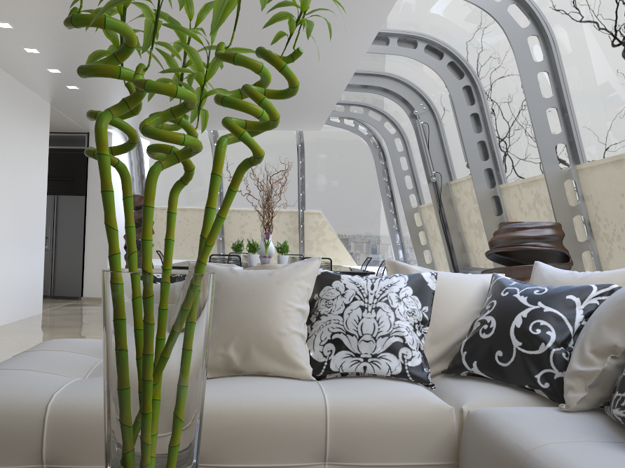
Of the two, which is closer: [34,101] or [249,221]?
[34,101]

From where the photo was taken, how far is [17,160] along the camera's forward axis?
7602 millimetres

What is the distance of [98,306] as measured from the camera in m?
9.89

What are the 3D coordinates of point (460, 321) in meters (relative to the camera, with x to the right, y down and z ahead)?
(0.64, 0.38, 2.66)

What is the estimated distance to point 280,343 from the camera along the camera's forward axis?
7.95 ft

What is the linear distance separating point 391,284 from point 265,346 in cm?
60

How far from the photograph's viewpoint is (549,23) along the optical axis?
4830 millimetres

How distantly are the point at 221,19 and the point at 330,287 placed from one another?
5.03 feet

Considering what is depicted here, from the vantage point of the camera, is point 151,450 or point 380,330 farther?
point 380,330

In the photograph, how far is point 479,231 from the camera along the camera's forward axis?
23.9 feet

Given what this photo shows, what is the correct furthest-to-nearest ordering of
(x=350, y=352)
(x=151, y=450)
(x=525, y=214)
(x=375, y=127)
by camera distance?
(x=375, y=127) → (x=525, y=214) → (x=350, y=352) → (x=151, y=450)

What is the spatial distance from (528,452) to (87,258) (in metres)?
10.2

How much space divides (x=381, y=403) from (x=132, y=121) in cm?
849

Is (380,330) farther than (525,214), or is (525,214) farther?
(525,214)

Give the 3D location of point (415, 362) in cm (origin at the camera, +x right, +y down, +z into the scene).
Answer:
(40, 51, 242)

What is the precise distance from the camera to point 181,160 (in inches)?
42.0

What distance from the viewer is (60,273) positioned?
428 inches

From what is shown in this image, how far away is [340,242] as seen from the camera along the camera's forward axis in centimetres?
1153

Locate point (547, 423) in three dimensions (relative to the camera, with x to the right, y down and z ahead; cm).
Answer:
(71, 58, 186)

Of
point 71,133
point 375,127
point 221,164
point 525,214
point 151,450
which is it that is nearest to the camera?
point 151,450

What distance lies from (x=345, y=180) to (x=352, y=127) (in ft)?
3.87

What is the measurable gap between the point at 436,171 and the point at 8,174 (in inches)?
203

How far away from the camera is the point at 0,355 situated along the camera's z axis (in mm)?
5368
